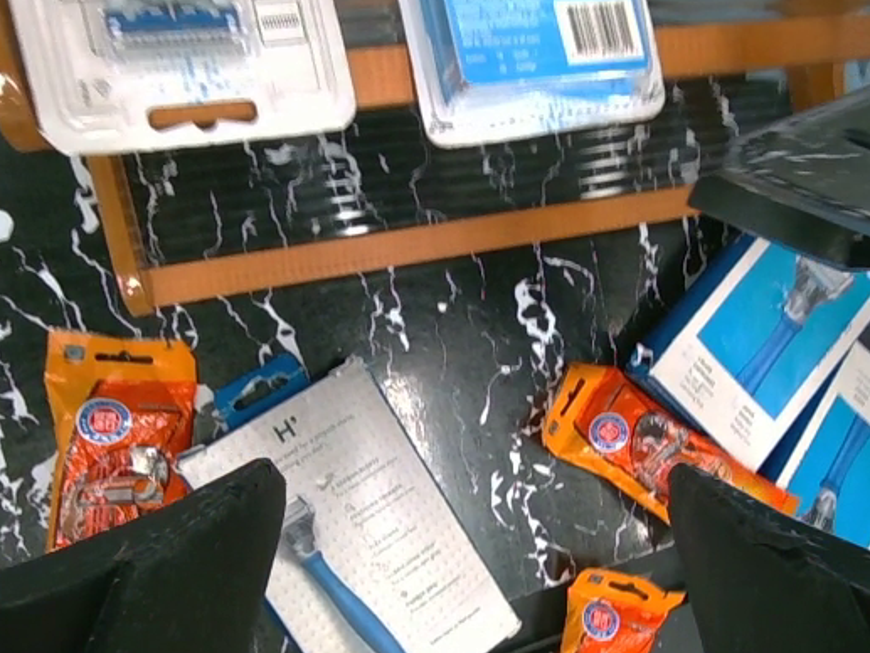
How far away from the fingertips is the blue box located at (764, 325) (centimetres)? 35.6 centimetres.
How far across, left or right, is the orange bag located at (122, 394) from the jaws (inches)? Left by 7.7 inches.
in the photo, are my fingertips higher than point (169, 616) Yes.
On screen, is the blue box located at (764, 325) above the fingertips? Yes.
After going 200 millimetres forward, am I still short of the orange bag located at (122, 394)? No.
